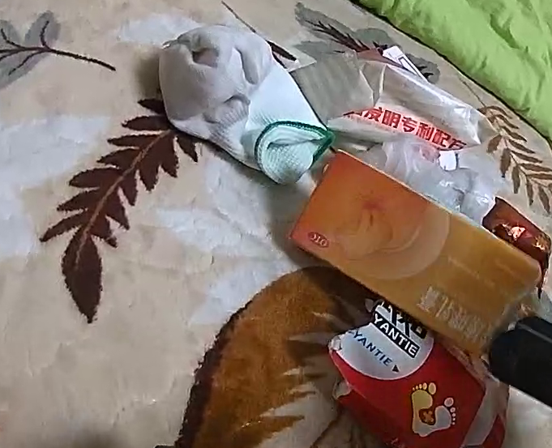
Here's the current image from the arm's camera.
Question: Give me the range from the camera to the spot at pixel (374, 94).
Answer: Roughly 10.1 in.

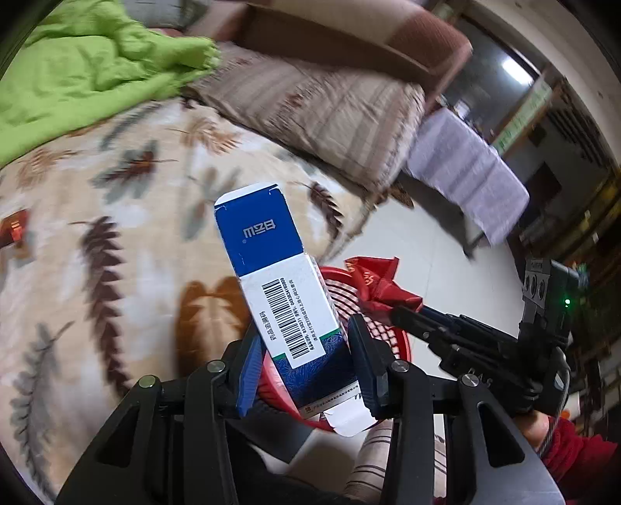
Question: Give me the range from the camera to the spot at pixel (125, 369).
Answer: Roughly 6.0 in.

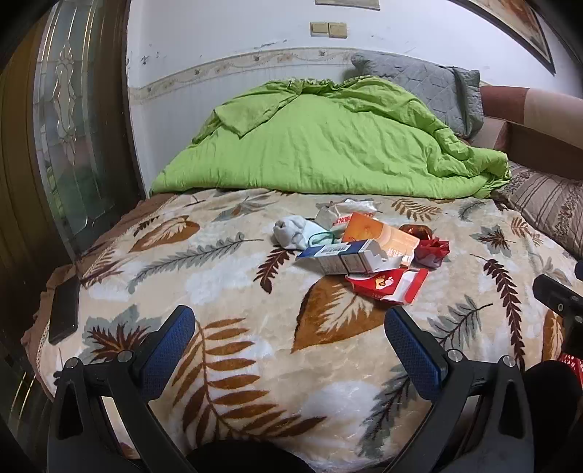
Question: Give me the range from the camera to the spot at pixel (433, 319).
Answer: Roughly 8.3 in.

